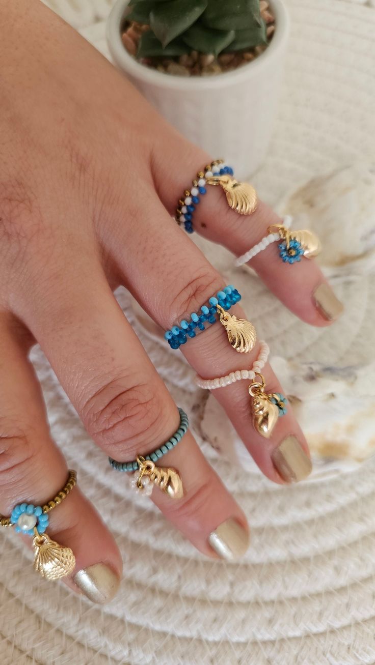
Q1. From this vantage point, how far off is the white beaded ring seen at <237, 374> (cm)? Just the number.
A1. 14.9

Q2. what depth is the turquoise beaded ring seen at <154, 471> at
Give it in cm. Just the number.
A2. 14.1

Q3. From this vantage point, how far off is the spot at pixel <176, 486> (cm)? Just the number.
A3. 14.1

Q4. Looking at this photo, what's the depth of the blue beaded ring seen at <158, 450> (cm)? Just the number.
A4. 14.3

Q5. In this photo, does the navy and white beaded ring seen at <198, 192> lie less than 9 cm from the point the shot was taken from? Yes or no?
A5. No.

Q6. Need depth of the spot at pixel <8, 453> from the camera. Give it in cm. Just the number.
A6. 14.1

